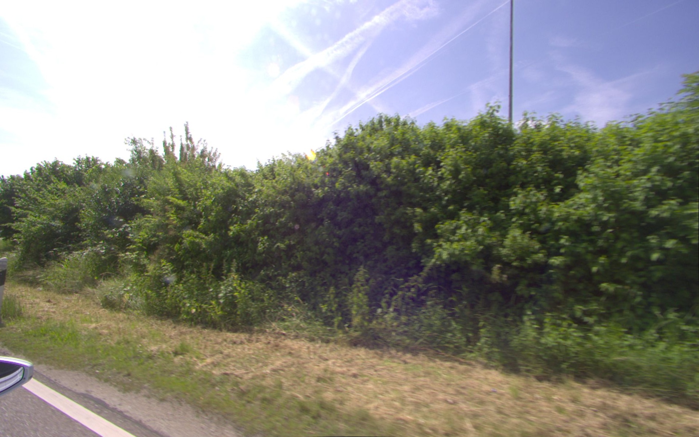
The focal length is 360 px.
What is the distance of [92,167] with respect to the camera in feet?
63.4

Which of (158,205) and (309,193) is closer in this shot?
(309,193)

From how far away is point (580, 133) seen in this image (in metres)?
6.37

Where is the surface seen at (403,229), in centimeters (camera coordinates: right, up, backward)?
(96, -8, -647)

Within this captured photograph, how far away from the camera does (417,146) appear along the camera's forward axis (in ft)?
22.5

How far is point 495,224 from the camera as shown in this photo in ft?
18.6

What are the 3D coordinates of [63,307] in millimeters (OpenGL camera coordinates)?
(-6616, -1817, -8240)

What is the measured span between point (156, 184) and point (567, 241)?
10.9m

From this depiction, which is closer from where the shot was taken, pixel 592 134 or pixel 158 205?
pixel 592 134

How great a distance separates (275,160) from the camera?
9874mm

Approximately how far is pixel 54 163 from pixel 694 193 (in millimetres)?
26032

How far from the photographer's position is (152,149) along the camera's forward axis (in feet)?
52.9

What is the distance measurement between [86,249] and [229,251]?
8.52 m

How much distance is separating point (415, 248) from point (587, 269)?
2.32 metres

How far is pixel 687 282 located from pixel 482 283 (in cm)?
249

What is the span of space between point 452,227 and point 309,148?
19.5 feet

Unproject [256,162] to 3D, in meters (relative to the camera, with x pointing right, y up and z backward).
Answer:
(-2.49, 1.60, -9.53)

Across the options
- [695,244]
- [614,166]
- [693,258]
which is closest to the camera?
[693,258]

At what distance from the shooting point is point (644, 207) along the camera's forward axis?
14.1 ft

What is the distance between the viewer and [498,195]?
602 centimetres

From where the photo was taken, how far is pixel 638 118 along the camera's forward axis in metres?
6.23

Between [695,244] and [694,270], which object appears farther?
[695,244]

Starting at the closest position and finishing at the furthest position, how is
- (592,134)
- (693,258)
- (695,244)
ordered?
(693,258)
(695,244)
(592,134)
